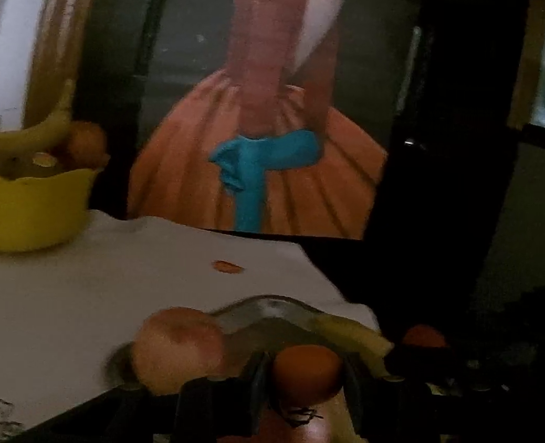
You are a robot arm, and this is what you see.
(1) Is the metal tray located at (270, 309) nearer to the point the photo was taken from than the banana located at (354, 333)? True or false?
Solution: False.
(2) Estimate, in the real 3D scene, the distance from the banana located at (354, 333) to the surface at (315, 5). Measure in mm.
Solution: Approximately 756 mm.
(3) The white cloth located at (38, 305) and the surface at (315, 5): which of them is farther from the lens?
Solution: The surface at (315, 5).
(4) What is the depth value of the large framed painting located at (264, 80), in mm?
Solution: Approximately 797 mm.
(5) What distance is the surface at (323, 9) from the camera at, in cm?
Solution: Approximately 78.5 cm.
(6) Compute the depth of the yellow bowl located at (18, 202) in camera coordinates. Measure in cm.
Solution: Approximately 33.5 cm.
